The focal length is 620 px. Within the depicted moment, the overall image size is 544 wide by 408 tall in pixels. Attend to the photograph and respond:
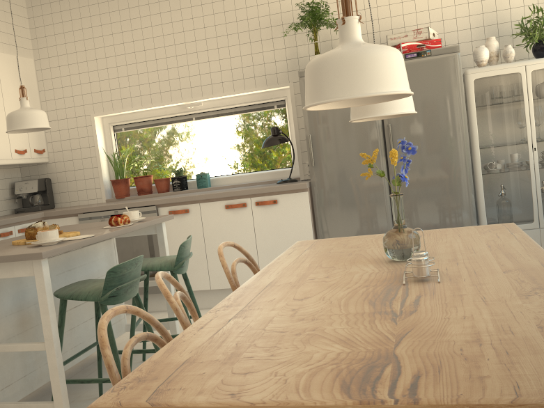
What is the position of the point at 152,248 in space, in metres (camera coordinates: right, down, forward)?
(-0.97, 0.36, 4.94)

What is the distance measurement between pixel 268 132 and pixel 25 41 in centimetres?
239

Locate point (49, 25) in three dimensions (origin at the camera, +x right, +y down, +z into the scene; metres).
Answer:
(-2.04, -1.64, 5.61)

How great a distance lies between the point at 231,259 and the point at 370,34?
2.10 meters

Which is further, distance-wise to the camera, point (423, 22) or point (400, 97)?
point (423, 22)

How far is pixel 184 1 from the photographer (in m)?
5.29

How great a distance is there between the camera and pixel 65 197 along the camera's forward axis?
5741mm

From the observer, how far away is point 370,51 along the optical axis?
1205 millimetres

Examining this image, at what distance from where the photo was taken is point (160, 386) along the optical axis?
3.51 feet

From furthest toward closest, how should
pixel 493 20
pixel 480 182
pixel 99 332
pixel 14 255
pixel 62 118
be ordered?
pixel 62 118 > pixel 493 20 > pixel 480 182 > pixel 14 255 > pixel 99 332

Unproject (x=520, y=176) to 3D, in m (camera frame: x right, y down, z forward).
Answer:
(1.73, -0.19, 4.37)

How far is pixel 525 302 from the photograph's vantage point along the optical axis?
134 cm

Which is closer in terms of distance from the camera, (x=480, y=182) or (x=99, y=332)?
(x=99, y=332)

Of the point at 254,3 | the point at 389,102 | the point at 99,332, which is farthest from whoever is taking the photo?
the point at 254,3

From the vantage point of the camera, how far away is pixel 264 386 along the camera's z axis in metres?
1.01

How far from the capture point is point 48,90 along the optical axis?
5.67m

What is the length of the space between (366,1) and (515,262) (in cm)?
365

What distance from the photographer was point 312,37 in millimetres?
5065

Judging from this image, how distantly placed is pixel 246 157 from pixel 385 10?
5.47 ft

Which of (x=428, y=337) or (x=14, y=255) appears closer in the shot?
(x=428, y=337)

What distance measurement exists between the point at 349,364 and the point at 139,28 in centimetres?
488

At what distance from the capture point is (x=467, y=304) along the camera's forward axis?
1.37 m

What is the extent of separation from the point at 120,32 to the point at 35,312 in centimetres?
316
